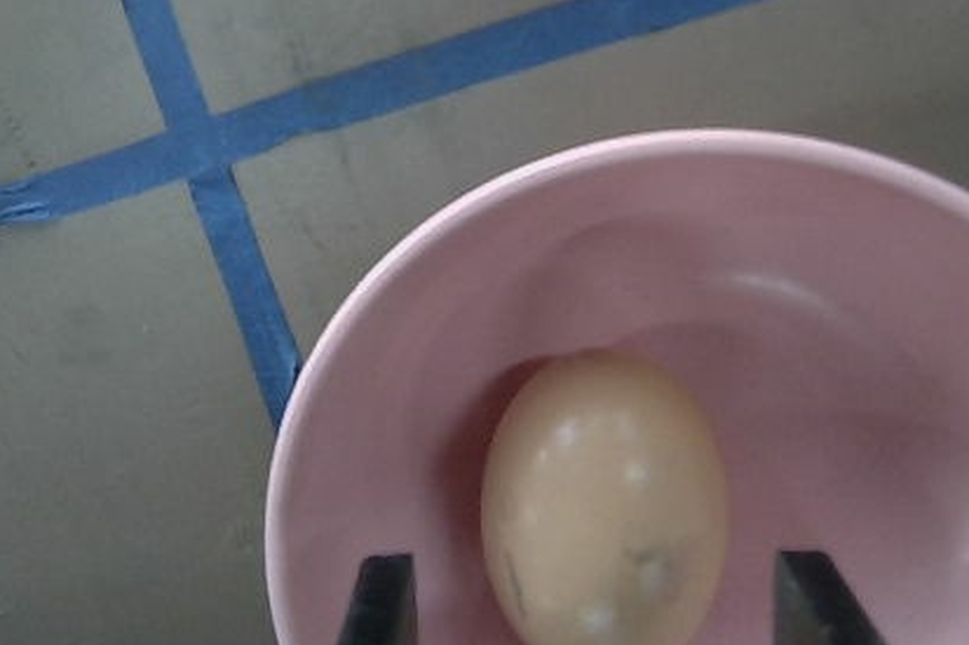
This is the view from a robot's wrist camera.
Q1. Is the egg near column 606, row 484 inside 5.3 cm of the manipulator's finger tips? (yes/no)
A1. yes

